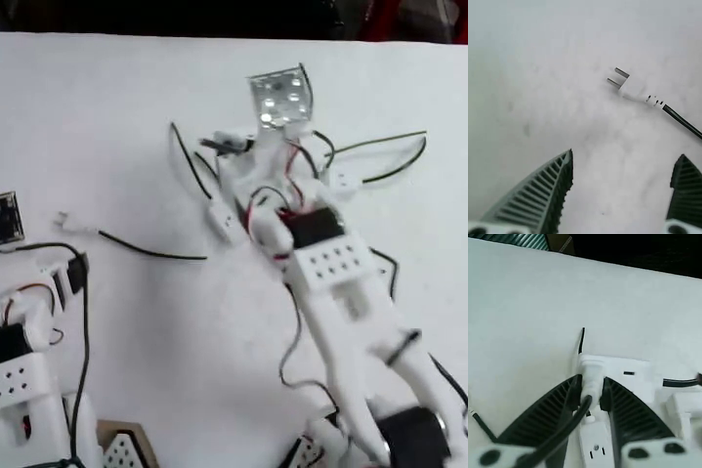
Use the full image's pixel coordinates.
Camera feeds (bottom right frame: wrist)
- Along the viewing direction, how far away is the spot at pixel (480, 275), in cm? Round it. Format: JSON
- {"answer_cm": 42}
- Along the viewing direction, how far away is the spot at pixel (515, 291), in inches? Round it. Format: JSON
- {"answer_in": 15}
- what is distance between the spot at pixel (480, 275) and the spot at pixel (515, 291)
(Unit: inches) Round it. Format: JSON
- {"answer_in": 3}
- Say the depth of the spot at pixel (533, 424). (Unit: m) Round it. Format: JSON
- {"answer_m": 0.09}
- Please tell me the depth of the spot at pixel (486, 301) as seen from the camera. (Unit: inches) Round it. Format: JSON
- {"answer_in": 15}
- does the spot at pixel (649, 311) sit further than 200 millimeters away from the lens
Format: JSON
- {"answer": true}
